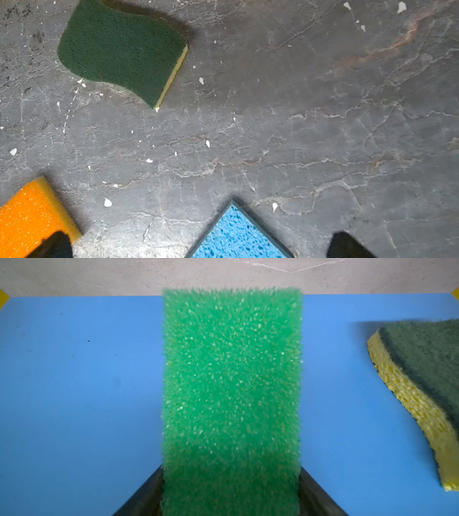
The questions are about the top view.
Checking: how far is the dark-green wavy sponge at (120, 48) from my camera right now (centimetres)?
About 24.7 cm from the camera.
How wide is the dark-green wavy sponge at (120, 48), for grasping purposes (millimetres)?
I'd estimate 66 mm.
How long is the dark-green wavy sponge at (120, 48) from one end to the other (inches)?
I'd say 4.5 in.
